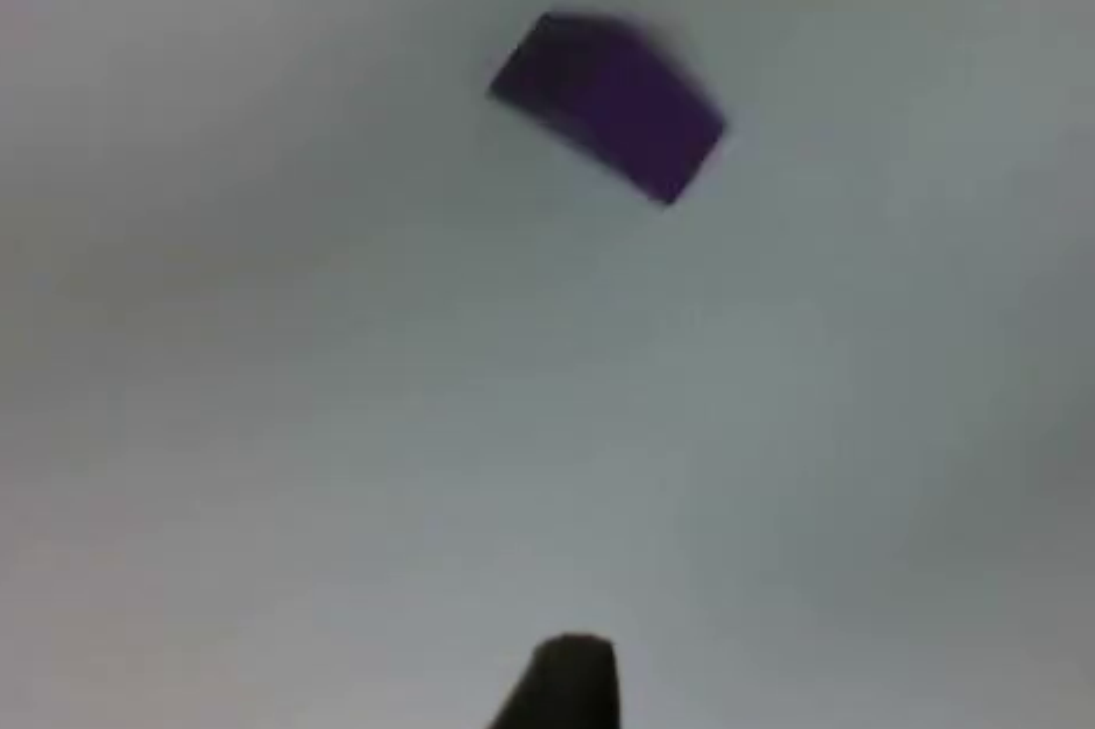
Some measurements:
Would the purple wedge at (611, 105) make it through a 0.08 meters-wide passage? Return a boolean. true
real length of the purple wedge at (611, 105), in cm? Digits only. 5.8
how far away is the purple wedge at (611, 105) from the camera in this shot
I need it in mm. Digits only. 347
